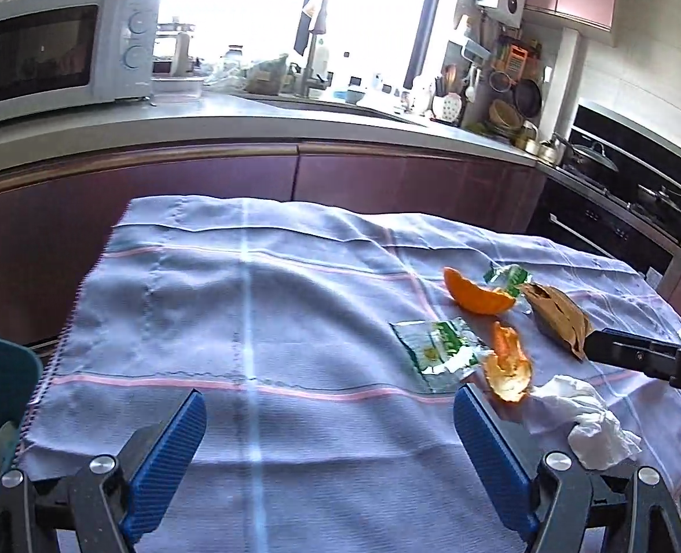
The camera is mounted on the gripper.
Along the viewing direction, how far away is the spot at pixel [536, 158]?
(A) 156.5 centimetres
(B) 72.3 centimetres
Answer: (A)
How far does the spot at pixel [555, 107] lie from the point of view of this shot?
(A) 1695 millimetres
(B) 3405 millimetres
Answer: (A)
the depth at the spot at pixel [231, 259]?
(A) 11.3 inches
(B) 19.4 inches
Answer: (A)
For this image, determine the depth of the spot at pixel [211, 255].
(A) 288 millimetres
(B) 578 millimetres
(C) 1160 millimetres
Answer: (A)
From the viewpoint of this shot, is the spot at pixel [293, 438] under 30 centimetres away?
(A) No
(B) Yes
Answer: (B)
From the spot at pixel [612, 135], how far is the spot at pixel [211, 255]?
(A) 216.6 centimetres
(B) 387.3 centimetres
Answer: (A)
